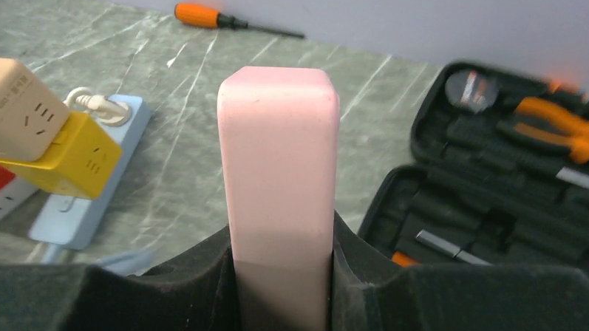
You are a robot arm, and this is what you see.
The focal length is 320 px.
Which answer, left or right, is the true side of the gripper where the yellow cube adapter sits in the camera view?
Left.
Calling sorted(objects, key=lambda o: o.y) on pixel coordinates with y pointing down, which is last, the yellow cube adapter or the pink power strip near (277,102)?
The yellow cube adapter.
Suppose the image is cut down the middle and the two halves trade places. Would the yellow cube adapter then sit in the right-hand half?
Yes.
